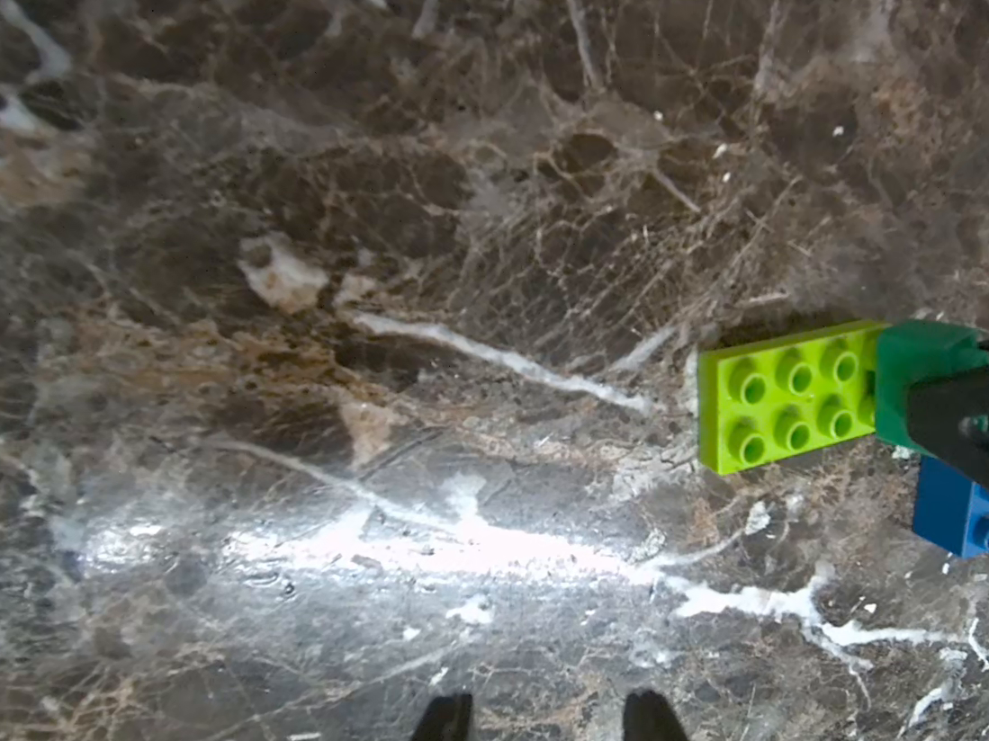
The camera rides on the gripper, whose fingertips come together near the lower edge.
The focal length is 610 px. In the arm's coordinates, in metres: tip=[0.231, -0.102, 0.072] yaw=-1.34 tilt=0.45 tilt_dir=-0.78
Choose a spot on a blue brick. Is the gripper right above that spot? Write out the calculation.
Blue brick: at (964, 521)
Going straight down, the gripper lands at: (450, 535)
Offset right in the picture ≈ 0.170 m
Offset up in the picture ≈ -0.019 m, ignoring height (the point only appears above the landing spot because of the viewpoint)
Picture right, in the arm's axes = (cos(yaw), sin(yaw)) = (cos(-1.34), sin(-1.34)) = (0.229, -0.973)
Picture up, in the arm's axes = (-sin(yaw), cos(yaw)) = (0.973, 0.229)
Move = offset right · picture right + offset up · picture up = 0.170 · (0.229, -0.973) + (-0.019) · (0.973, 0.229) = (0.020, -0.170) m
Target = tip + move = (0.231, -0.102) + (0.020, -0.170) = (0.251, -0.272) m
Length of the move = √(0.020² + (-0.170)²) = 0.171 m
Lined up (within 0.02 m)? 0.171 ≥ 0.02, so no
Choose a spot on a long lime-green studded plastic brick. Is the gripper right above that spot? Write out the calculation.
Long lime-green studded plastic brick: at (784, 393)
Going straight down, the gripper lands at: (450, 535)
Offset right in the picture ≈ 0.094 m
Offset up in the picture ≈ 0.028 m
Picture right, in the arm's axes = (cos(yaw), sin(yaw)) = (cos(-1.34), sin(-1.34)) = (0.229, -0.973)
Picture up, in the arm's axes = (-sin(yaw), cos(yaw)) = (0.973, 0.229)
Move = offset right · picture right + offset up · picture up = 0.094 · (0.229, -0.973) + 0.028 · (0.973, 0.229) = (0.049, -0.085) m
Target = tip + move = (0.231, -0.102) + (0.049, -0.085) = (0.280, -0.187) m
Length of the move = √(0.049² + (-0.085)²) = 0.098 m
Lined up (within 0.02 m)? 0.098 ≥ 0.02, so no
